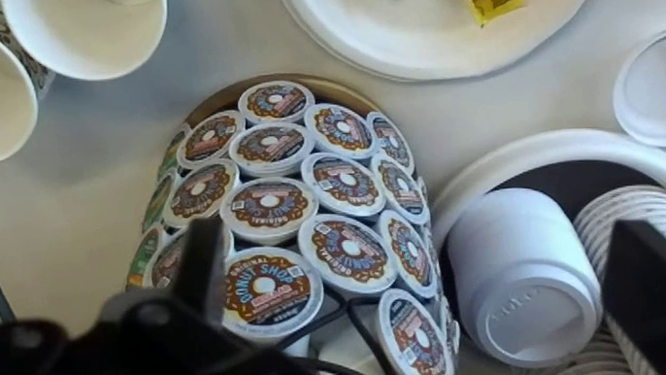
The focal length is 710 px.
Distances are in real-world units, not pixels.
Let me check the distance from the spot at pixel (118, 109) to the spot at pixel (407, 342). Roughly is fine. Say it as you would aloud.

Thirty-one centimetres

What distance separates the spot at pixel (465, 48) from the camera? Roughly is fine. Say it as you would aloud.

Fifty centimetres

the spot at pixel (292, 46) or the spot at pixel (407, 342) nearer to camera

The spot at pixel (407, 342)

